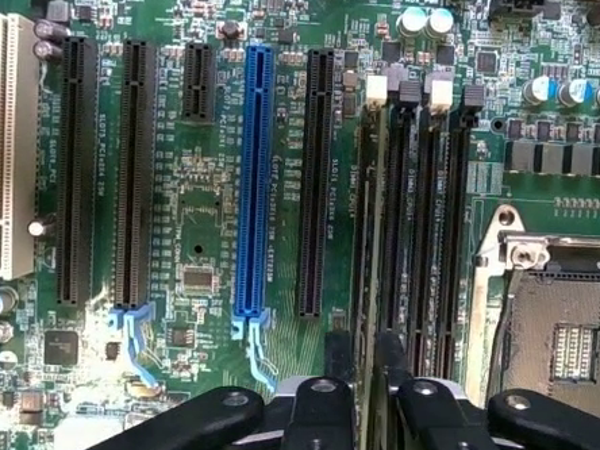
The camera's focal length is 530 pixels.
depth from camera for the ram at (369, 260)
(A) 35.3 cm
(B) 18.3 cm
B
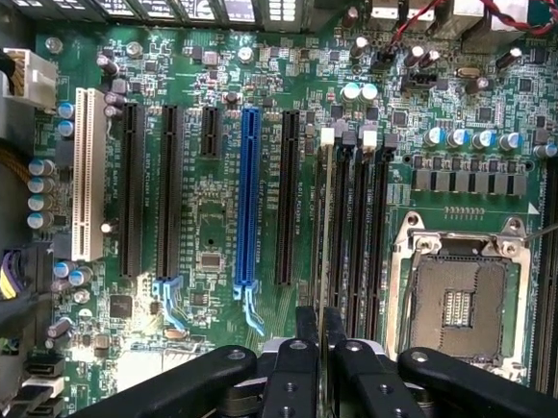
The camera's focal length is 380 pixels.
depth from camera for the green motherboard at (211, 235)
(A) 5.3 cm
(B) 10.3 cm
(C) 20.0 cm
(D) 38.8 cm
C
